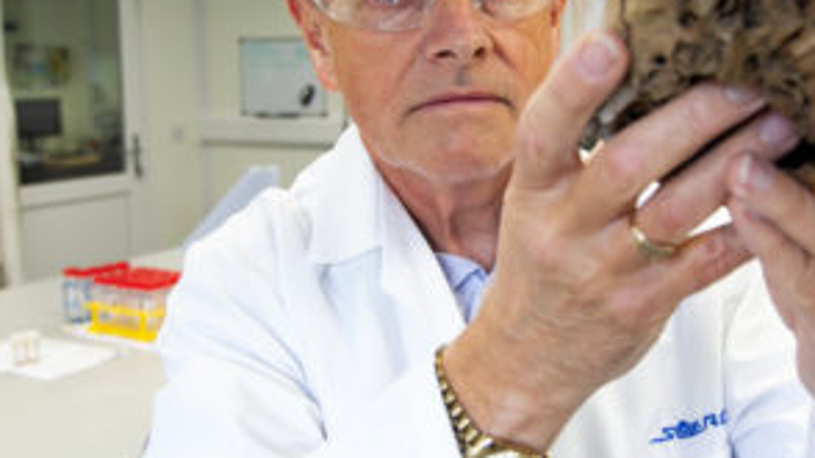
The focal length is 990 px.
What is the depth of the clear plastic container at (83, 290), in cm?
262.9
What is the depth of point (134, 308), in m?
2.521
